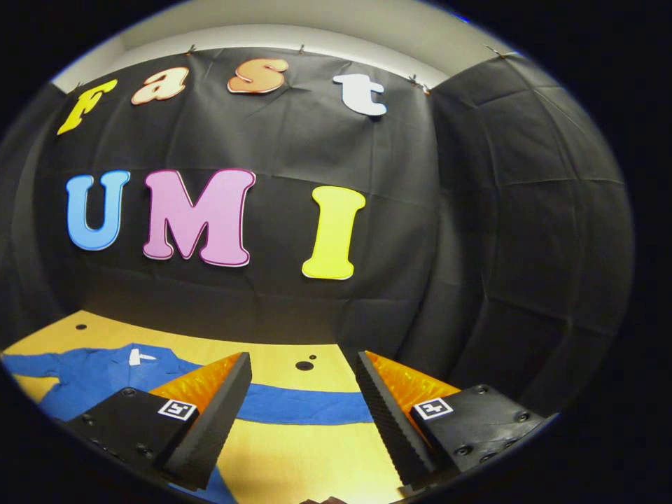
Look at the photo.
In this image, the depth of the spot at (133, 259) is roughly 50 cm.
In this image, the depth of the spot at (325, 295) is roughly 71 cm.
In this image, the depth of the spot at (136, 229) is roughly 49 cm.
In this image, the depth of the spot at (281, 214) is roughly 62 cm.
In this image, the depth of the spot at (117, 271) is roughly 48 cm.
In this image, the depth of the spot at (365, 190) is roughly 71 cm.
